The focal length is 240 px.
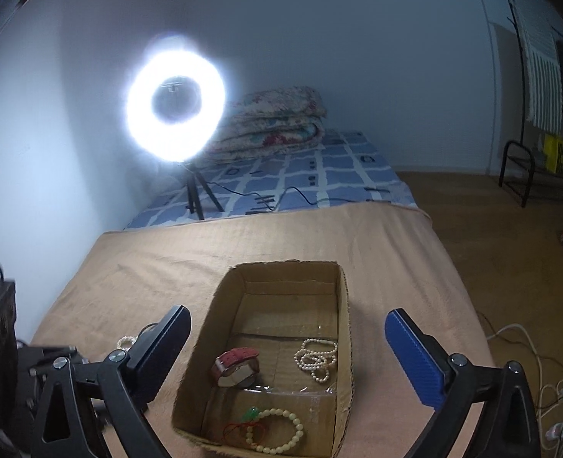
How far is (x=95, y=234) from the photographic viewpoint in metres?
0.637

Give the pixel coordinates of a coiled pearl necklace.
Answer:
(317, 359)

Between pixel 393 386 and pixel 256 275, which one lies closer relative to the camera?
pixel 393 386

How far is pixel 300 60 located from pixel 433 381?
1.590m

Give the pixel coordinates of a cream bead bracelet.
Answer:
[284, 432]

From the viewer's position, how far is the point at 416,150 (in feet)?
4.694

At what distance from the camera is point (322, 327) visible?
0.300 meters

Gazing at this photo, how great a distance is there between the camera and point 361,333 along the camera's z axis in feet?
0.941

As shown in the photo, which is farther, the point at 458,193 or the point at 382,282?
the point at 458,193

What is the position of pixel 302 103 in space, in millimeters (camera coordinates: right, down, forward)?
(90, -548, 927)

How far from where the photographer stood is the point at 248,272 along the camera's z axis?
361 mm

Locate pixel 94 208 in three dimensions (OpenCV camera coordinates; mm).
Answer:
(-657, -79, 636)

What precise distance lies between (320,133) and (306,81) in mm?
531

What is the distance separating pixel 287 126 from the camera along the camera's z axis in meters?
1.031

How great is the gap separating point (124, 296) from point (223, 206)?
40.6 centimetres

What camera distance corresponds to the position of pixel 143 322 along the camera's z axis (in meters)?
0.357

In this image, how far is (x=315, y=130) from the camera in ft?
3.410

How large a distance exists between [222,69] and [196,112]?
3.518 feet

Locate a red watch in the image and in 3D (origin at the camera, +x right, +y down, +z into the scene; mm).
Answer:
(236,367), at (-52, 156, 231)

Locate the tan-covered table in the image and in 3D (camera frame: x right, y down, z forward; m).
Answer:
[138,271], at (-0.346, 0.099, 0.490)

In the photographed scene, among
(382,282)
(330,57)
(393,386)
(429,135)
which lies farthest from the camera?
(429,135)

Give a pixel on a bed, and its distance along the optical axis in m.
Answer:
[322, 171], 0.840 m

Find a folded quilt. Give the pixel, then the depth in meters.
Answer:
[276,121], 1.022 meters
